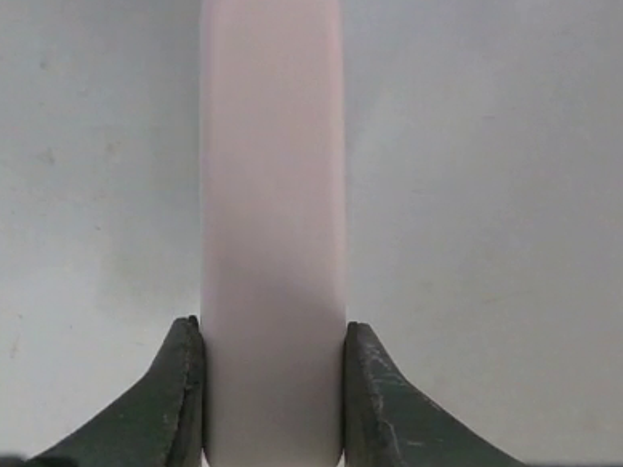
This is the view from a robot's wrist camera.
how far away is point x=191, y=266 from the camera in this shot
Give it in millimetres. ~203 mm
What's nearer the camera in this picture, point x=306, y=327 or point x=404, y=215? point x=306, y=327
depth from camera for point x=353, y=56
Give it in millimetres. ~206 mm
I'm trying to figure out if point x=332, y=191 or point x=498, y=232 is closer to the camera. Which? point x=332, y=191
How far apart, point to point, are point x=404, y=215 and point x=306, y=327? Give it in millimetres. ~97 mm
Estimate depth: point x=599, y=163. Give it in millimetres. ~233 mm
